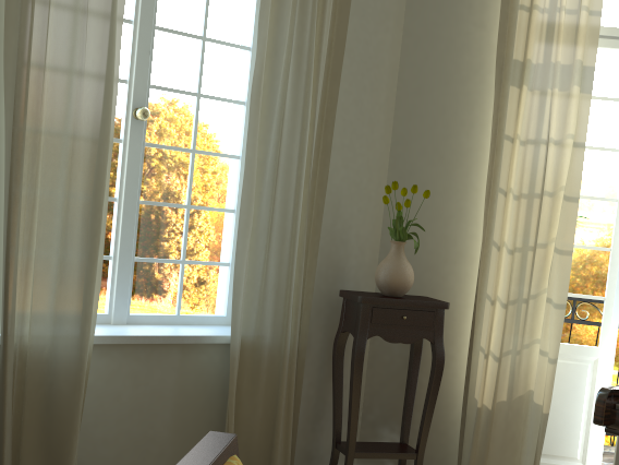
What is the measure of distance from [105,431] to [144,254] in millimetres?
927

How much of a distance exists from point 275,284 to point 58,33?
159cm

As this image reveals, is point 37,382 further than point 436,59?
No

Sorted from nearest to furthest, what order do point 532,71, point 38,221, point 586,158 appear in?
point 38,221, point 532,71, point 586,158

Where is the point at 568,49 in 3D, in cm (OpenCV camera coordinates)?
(138, -97, 518)

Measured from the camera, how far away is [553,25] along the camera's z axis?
5200 millimetres

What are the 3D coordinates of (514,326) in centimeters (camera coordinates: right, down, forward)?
(112, 52, 525)

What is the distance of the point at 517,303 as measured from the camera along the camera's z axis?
5240 mm

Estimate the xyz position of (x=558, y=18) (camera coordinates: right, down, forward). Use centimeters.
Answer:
(133, -114, 520)

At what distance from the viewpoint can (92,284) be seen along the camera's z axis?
413 centimetres

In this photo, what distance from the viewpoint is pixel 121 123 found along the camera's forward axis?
481 centimetres

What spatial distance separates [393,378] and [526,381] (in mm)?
746

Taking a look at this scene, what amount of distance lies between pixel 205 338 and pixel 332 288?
867 millimetres

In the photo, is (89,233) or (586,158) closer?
(89,233)

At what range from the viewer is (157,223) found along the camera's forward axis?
16.3 feet

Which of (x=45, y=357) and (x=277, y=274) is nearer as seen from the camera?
(x=45, y=357)

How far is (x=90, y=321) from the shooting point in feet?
13.6

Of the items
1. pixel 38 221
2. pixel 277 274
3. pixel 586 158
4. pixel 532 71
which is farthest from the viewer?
pixel 586 158

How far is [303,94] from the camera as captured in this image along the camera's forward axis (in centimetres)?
485

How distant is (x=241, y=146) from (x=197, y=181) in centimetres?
32

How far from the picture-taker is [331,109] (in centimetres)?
498

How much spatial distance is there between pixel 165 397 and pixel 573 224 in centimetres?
235

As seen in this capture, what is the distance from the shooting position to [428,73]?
17.9 ft
